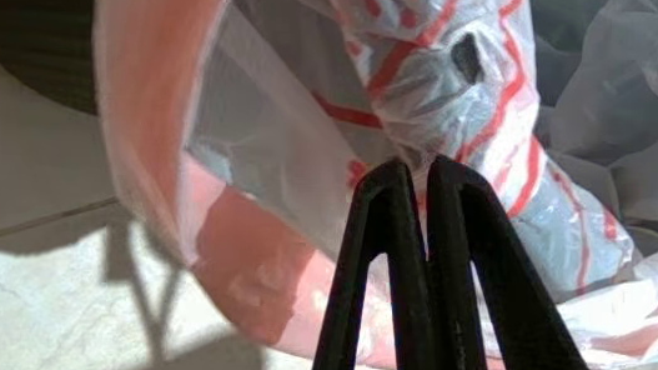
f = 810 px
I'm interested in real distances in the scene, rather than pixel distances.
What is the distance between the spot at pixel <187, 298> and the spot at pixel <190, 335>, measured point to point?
0.8 inches
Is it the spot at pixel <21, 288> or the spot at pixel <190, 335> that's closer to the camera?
the spot at pixel <21, 288>
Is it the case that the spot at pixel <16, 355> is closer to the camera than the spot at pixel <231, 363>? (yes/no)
yes
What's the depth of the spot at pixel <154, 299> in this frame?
16.4 inches
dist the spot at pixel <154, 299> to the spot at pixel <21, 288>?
2.8 inches
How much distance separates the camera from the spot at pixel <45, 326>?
14.9 inches
